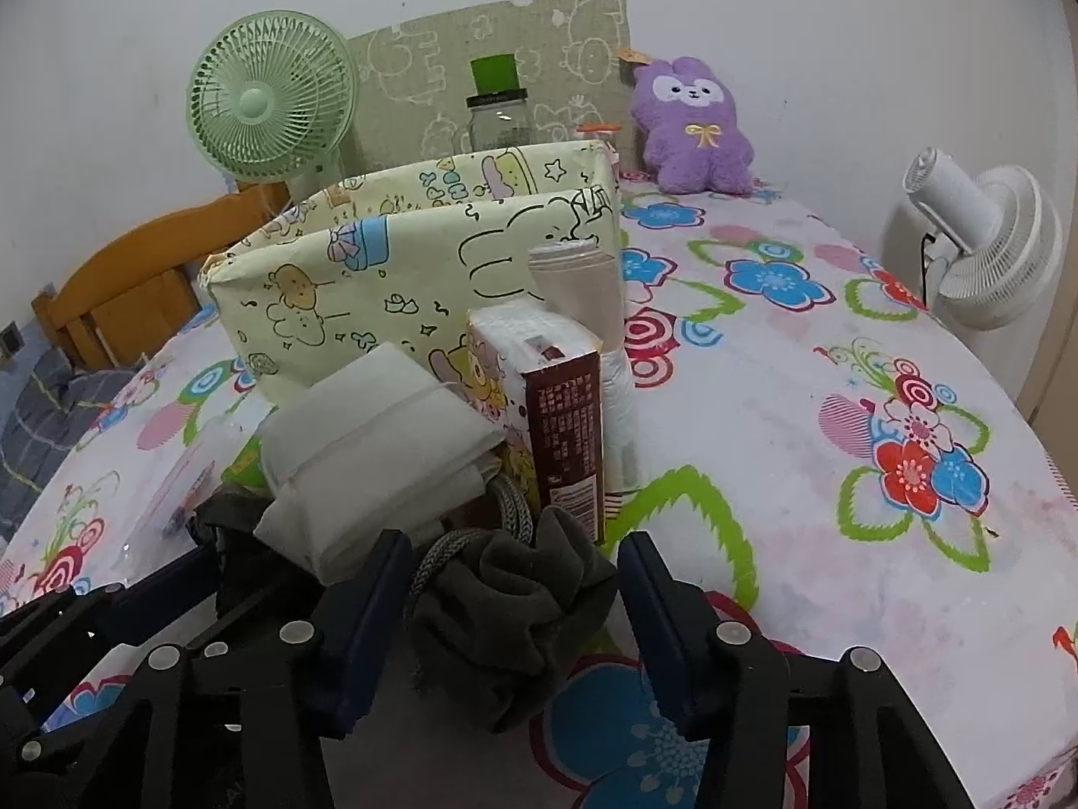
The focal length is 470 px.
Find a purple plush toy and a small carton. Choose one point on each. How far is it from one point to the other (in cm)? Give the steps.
Purple plush toy: at (697, 147), depth ≈ 43.5 cm
Small carton: at (532, 363), depth ≈ 11.2 cm
Gap in the image plane ≈ 36.1 cm
Depth gap = 43.5 − 11.2 = 32.3 cm
Total distance = √(gap in the image plane² + depth gap²) = √(36.1² + 32.3²) = 48.4 cm
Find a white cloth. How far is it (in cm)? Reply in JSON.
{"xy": [375, 448], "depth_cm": 13.6}
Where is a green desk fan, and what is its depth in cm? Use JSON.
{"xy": [274, 85], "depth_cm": 34.8}
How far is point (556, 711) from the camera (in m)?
0.11
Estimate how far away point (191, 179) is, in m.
0.61
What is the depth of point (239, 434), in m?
0.22
